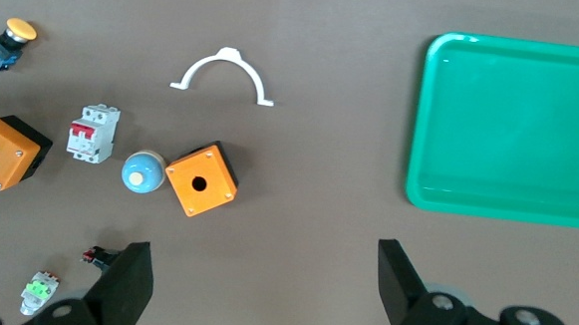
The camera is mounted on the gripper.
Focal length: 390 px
Prompt: Is the gripper's horizontal pixel coordinate larger or smaller than the white-grey block circuit breaker's, when x is measured from the left edge of the camera image?
Response: Larger

Prompt: If the camera rolled a full turn around its lens axis, which side of the image would the white-grey block circuit breaker be on, right or left?
Response: Left

Prompt: With a dark bar growing down from the image's top, would the white clip stay uncovered longer than the white-grey block circuit breaker?
Response: No

